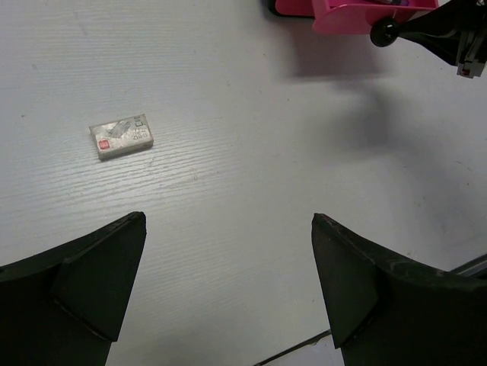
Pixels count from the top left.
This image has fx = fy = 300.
[request] Find the true width of the small whitish block.
a: 3 centimetres
b: 11 centimetres
c: 20 centimetres
d: 6 centimetres
[reply] a
[request] How long is the small whitish block please?
a: 3 centimetres
b: 18 centimetres
c: 5 centimetres
d: 10 centimetres
[reply] c
[request] How far does the camera sit from the small whitish block?
a: 29 centimetres
b: 139 centimetres
c: 64 centimetres
[reply] a
